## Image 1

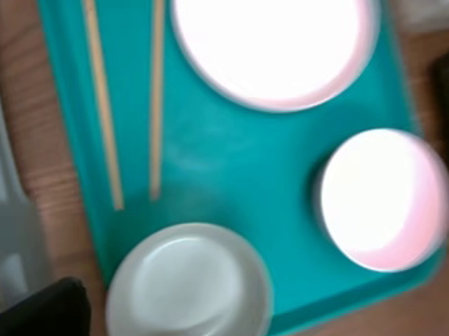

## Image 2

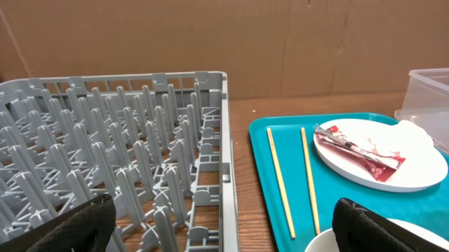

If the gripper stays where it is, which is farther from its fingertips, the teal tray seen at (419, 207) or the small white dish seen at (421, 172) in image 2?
the small white dish
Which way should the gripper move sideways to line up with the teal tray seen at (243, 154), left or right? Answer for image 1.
left
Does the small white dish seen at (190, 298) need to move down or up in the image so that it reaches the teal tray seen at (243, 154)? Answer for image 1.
up
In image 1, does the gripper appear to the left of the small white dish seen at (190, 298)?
no
